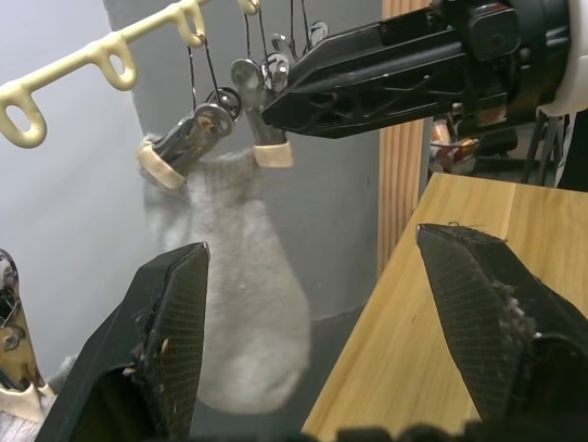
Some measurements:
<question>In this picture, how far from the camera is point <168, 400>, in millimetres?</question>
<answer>Around 69 mm</answer>
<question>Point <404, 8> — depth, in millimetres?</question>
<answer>Around 398 mm</answer>
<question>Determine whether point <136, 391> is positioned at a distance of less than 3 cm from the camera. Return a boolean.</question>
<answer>False</answer>
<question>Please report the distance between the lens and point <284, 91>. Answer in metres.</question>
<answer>Around 0.151 m</answer>
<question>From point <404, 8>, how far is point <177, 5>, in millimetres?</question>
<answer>Around 310 mm</answer>
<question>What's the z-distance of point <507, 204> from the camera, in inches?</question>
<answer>Around 19.1 in</answer>
